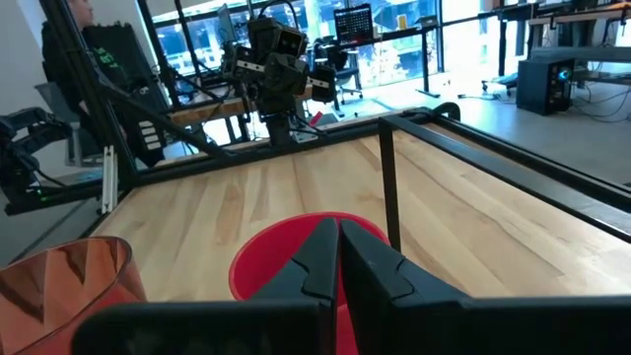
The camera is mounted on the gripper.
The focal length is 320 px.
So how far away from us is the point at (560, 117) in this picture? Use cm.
307 cm

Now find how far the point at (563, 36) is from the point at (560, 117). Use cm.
95 cm

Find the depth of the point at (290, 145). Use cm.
76 cm

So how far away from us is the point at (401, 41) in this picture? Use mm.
4724 mm

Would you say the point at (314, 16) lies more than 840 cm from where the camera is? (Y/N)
N

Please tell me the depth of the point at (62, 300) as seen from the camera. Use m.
0.20 m

